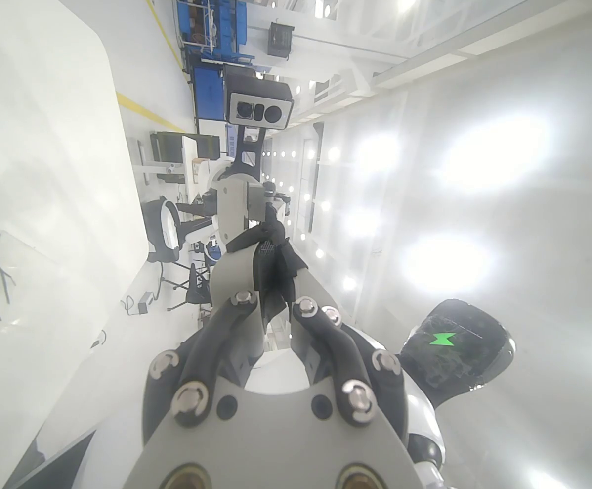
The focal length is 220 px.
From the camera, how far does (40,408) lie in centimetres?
29.3

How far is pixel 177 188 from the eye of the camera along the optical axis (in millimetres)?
3228

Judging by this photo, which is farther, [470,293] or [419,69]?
[419,69]

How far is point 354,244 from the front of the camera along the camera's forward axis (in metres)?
5.572

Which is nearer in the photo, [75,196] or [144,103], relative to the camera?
[75,196]

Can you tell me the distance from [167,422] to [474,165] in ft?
15.389

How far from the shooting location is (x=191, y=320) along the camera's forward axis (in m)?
4.196

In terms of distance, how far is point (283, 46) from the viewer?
4771 mm

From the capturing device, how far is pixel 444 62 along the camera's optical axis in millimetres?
4038

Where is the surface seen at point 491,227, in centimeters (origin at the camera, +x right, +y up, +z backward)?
(284.2, 23.9, -346.2)

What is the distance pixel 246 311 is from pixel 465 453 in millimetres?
5756

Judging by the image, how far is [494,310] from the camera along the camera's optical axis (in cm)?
345.2

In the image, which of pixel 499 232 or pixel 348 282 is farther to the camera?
pixel 348 282

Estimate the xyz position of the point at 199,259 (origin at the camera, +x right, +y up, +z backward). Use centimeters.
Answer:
(-185.3, -28.5, -404.9)

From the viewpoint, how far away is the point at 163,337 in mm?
2746

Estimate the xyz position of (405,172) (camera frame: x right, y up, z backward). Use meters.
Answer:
(2.117, 1.381, -4.518)

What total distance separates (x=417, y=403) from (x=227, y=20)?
247.21 inches

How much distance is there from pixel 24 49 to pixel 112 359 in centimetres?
207.4

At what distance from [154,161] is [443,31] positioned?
5210 millimetres

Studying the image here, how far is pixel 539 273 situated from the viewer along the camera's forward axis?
3.095 meters

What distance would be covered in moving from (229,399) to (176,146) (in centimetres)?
307.7

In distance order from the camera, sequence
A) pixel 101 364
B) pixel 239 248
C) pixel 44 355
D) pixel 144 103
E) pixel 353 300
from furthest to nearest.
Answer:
pixel 353 300 → pixel 144 103 → pixel 101 364 → pixel 44 355 → pixel 239 248

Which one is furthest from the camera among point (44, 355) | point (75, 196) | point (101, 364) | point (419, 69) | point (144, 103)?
point (419, 69)
